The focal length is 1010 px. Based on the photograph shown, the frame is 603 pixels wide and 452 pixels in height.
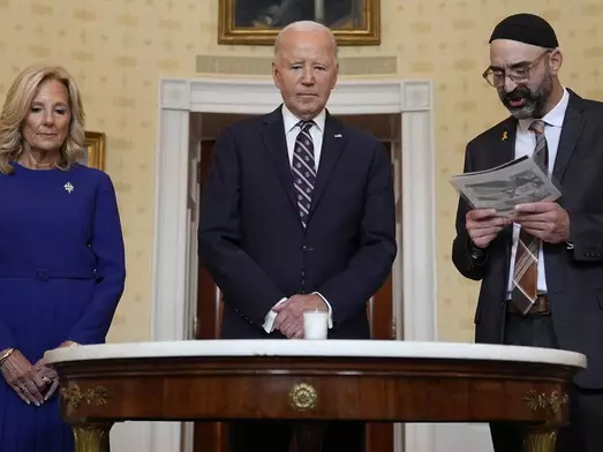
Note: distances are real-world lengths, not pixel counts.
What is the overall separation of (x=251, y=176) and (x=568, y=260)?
1015 millimetres

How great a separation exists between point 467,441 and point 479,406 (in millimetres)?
4347

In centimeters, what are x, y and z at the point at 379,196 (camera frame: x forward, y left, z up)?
(325, -25, 9)

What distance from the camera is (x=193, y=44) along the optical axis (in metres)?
7.02

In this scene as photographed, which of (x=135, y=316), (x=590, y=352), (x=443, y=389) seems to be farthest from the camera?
(x=135, y=316)

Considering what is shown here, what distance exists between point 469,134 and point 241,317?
397 centimetres

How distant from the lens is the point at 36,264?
10.6 ft

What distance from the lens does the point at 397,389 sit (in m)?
2.13

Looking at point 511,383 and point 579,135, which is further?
point 579,135

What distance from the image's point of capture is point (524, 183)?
9.31 ft

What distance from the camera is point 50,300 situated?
3.21 metres

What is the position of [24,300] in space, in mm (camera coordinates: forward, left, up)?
(3204, 873, -235)

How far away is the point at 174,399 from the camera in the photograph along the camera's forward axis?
2.17 meters

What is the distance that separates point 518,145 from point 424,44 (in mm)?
3810

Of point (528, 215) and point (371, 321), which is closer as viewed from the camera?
point (528, 215)

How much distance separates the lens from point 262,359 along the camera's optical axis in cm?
210

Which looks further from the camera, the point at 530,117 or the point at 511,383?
the point at 530,117

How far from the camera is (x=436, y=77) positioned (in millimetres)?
6878

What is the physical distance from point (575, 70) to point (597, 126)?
3.64 m

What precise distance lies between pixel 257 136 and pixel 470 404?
1.41m

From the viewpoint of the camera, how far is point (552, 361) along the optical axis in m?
2.27

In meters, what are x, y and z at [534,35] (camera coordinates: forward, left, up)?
(3.14, -0.73, 0.59)

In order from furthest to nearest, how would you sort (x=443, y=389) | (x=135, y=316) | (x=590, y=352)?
(x=135, y=316)
(x=590, y=352)
(x=443, y=389)
